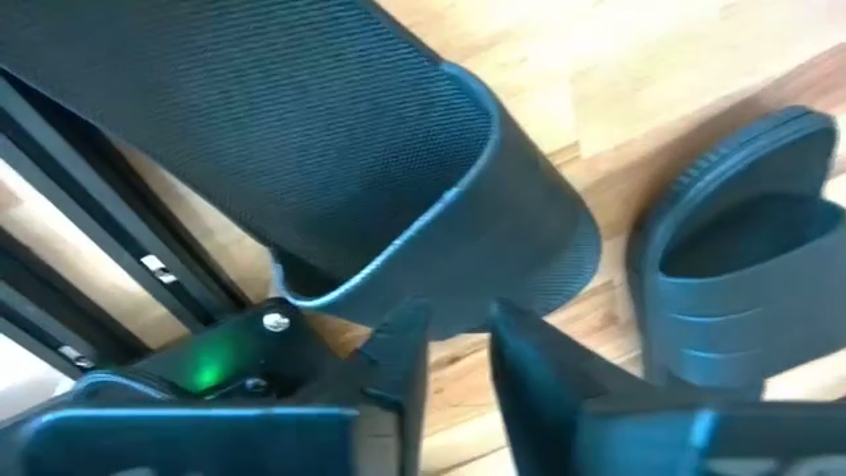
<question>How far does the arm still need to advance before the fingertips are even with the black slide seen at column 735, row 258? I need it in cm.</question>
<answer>Approx. 10.7 centimetres.</answer>
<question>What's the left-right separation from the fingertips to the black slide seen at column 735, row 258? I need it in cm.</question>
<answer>Right: 15.0 centimetres.</answer>
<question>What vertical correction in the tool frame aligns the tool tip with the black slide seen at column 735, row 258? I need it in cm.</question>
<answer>Down: 2.8 centimetres.</answer>
